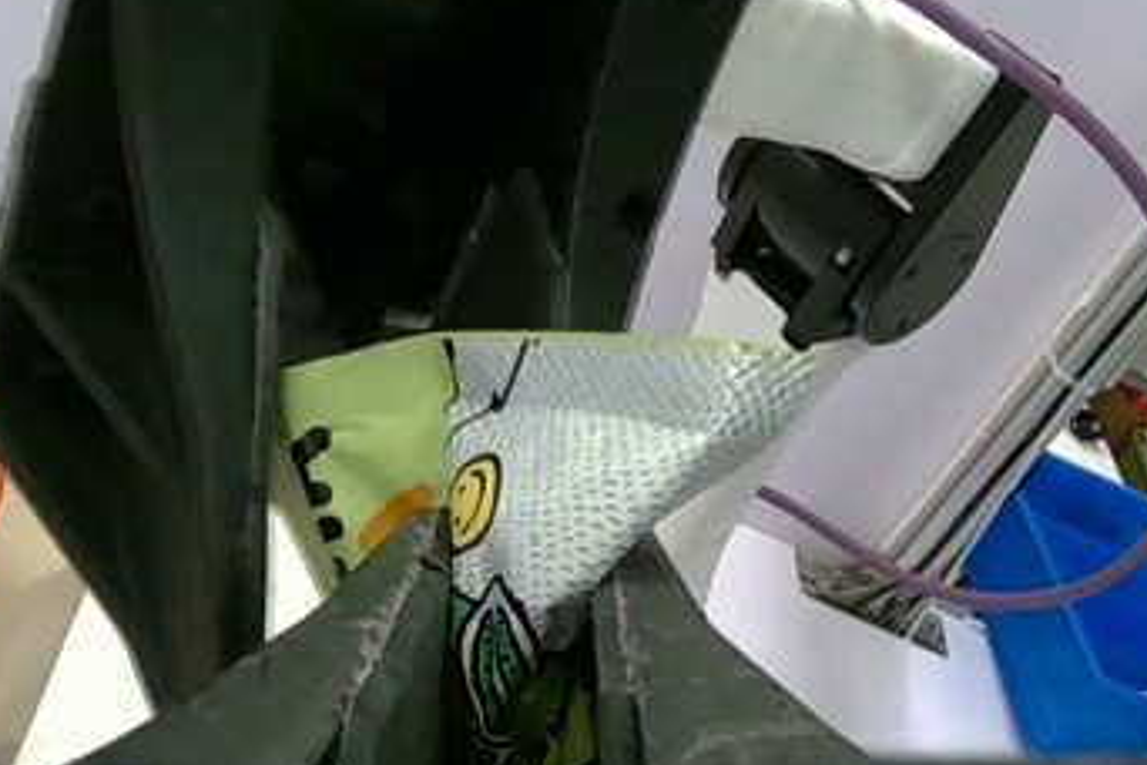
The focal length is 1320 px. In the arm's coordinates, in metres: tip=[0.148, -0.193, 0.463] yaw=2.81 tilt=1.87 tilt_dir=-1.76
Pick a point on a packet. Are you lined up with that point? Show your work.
Packet: pixel (534, 551)
Going straight down, the gripper lands at: (527, 543)
Error right in the image: about -0.005 m
Error up in the image: about -0.020 m
Image right, in the arm's axes = (cos(yaw), sin(yaw)) = (cos(2.81), sin(2.81)) = (-0.946, 0.326)
Image up, in the arm's axes = (-sin(yaw), cos(yaw)) = (-0.326, -0.946)
Move = error right * image right + error up * image up = -0.005 * (-0.946, 0.326) + (-0.020) * (-0.326, -0.946) = (0.011, 0.017) m
New position = tip + move = (0.148, -0.193) + (0.011, 0.017) = (0.159, -0.176) m
Length of the move = sqrt(0.011^2 + 0.017^2) = 0.02025 m
Lined up (within 0.02 m)? 0.02025 >= 0.02, so no
